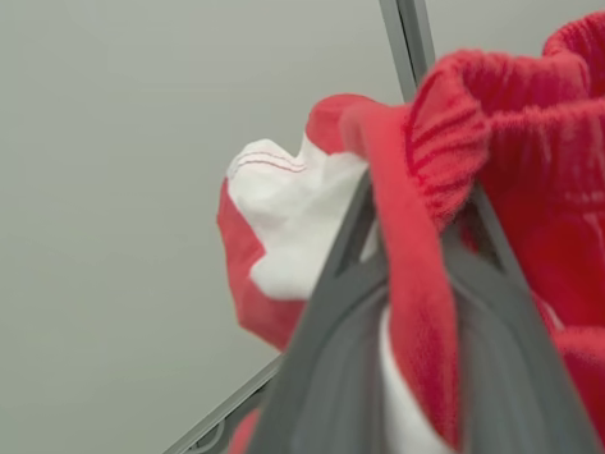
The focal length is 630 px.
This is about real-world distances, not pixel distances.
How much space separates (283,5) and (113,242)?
0.29 metres

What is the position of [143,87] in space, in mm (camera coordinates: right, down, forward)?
(-145, -130, 606)

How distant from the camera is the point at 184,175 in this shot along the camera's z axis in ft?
2.16

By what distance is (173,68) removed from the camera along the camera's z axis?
2.016 ft

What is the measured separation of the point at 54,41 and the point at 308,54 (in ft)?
0.83

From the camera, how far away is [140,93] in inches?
23.84

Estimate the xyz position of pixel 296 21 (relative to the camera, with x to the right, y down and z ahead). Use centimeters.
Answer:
(-1.0, -22.1, 66.7)

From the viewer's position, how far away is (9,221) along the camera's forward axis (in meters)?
0.59

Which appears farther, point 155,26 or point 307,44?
point 307,44

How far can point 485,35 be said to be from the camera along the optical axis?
2.749 ft

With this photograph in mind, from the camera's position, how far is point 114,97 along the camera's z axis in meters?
0.59

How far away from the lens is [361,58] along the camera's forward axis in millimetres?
730

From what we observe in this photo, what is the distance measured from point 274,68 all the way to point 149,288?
0.837 feet

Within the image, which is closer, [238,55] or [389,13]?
[238,55]

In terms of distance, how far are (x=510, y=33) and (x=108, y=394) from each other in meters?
0.69

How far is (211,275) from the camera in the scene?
0.72 metres

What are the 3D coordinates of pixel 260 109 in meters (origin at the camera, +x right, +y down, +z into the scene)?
(-0.045, -0.126, 0.679)

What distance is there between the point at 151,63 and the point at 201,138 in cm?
9.0

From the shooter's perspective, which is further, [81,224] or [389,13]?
[389,13]

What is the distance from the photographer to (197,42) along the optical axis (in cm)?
61.7

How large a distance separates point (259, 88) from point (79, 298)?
0.26 metres
